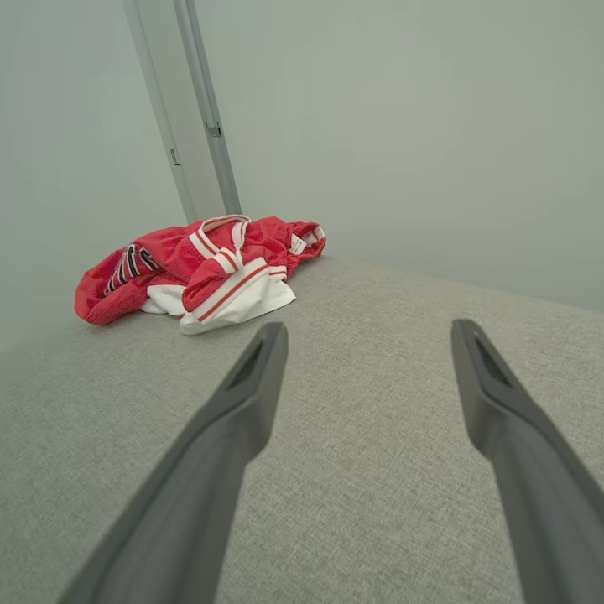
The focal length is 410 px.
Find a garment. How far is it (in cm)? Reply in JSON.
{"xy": [203, 271], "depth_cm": 37.0}
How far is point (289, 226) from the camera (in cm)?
52.7
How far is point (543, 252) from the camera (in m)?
0.662
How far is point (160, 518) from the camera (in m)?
0.060
